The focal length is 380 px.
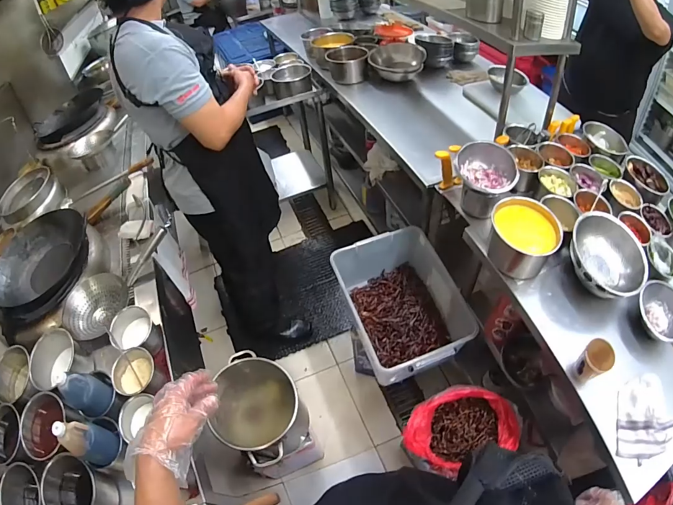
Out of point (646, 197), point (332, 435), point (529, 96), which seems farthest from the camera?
point (332, 435)

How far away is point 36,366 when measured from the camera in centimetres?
75.8

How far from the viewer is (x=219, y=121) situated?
2.861 ft

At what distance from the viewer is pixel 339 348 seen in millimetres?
1657

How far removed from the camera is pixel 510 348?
998 millimetres

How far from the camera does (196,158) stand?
98.9 centimetres

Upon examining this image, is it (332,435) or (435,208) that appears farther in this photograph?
(332,435)

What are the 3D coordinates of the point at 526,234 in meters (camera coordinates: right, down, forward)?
(0.421, -0.049, 0.774)

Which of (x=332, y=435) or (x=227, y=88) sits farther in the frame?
(x=332, y=435)

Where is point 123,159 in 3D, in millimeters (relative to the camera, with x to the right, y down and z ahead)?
(-1060, -491, 1662)

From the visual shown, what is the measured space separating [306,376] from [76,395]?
1.096m

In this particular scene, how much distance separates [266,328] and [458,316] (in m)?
0.756

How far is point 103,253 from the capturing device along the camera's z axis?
3.703 feet

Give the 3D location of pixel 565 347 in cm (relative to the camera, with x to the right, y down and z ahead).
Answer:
(51.5, 19.9, 72.0)

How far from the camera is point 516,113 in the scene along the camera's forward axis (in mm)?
1168

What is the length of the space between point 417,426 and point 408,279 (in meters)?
0.583

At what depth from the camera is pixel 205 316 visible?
1772 millimetres

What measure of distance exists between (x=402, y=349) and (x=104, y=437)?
922 millimetres

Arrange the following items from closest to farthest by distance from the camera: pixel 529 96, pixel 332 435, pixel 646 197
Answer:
pixel 646 197, pixel 529 96, pixel 332 435

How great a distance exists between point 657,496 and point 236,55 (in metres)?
3.614

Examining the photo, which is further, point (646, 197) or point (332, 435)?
point (332, 435)

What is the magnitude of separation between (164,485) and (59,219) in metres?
1.147

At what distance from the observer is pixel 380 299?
1.331m
